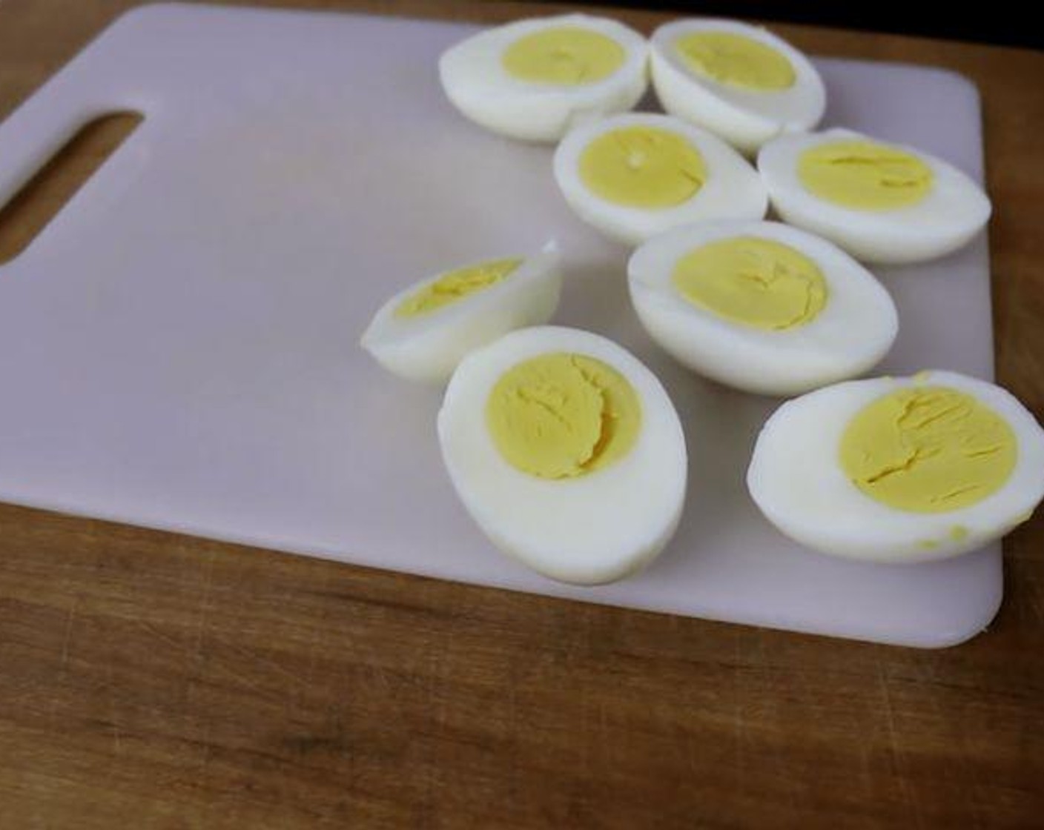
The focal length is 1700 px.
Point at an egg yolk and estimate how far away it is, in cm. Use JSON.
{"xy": [928, 449], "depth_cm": 30.6}
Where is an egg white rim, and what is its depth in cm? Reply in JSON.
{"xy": [805, 342], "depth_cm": 32.4}
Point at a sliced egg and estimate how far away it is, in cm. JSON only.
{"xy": [761, 305], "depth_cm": 33.1}
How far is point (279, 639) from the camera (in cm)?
30.5
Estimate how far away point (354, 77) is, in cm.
41.6
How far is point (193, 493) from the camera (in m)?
0.321
